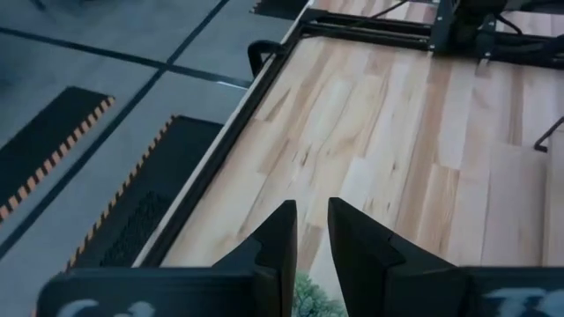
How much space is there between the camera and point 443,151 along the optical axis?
19.87 inches

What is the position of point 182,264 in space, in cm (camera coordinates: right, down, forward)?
(-16.3, 16.5, 45.6)

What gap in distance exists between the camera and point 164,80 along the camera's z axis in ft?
7.018

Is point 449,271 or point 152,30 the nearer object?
point 449,271

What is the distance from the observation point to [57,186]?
171.5 cm

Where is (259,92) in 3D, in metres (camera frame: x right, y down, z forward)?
(-0.056, -0.156, 0.639)

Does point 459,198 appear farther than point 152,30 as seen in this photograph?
No

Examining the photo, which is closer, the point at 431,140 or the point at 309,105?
the point at 431,140

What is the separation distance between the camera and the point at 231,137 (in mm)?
573

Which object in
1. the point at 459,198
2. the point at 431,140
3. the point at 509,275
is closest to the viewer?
the point at 509,275

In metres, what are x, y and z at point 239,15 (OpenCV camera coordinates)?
(-0.401, -1.295, 2.510)

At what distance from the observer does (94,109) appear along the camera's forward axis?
2.048 m

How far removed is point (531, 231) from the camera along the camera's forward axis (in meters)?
0.414

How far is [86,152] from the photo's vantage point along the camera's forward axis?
1.829 metres

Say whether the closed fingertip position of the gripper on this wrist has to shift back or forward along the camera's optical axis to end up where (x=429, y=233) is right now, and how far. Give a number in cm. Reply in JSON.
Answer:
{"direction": "forward", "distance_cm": 32.3}

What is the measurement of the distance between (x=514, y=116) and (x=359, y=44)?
0.362 metres

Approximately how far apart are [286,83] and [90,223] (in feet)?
4.847

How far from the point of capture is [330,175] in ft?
1.674

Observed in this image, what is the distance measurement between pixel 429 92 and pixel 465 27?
0.160m

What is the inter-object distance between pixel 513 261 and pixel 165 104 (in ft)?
6.704

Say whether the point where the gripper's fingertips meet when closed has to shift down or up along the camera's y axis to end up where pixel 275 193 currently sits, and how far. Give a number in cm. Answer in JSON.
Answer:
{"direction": "down", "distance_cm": 3.7}

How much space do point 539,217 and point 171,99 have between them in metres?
2.043

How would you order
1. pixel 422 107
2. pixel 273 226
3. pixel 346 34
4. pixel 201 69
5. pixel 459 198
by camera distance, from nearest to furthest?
pixel 273 226 < pixel 459 198 < pixel 422 107 < pixel 346 34 < pixel 201 69

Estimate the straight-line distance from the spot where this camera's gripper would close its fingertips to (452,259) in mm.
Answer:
397

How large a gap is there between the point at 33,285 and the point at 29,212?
466 mm

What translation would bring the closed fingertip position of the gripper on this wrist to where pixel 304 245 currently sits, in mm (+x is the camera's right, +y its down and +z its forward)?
(21, 112, 338)

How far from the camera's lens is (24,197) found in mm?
1707
